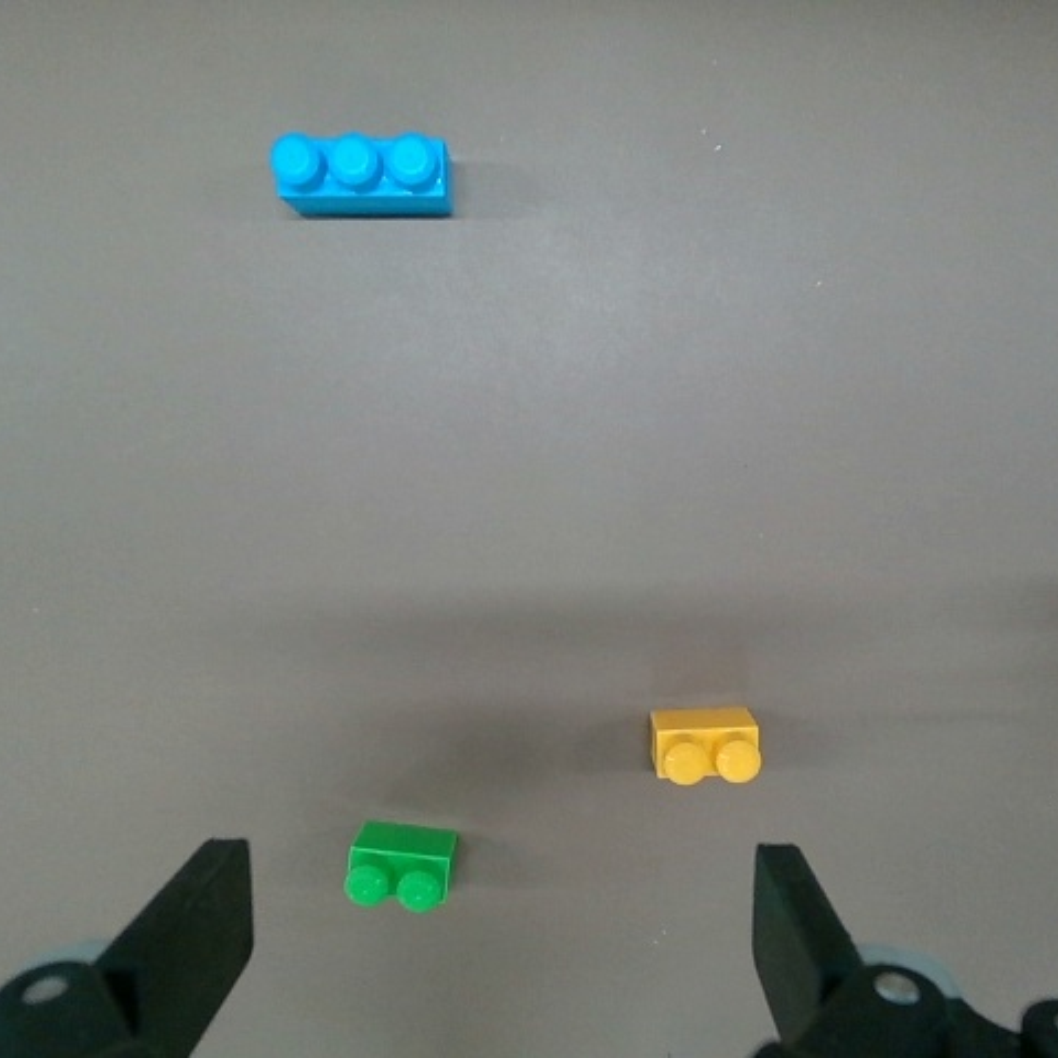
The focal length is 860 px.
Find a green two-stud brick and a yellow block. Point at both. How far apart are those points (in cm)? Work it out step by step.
Green two-stud brick: pixel (400, 865), depth ≈ 52.7 cm
Yellow block: pixel (704, 743), depth ≈ 51.7 cm
Offset in the image plane ≈ 20.2 cm
Depth offset = 52.7 − 51.7 = 1.0 cm
Distance = √(offset in the image plane² + depth offset²) = √(20.2² + 1.0²) = 20.2 cm
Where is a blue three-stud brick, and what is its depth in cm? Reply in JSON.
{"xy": [358, 173], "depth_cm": 46.7}
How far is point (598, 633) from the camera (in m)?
0.55
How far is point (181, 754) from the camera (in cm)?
55.8
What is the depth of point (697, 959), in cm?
57.7
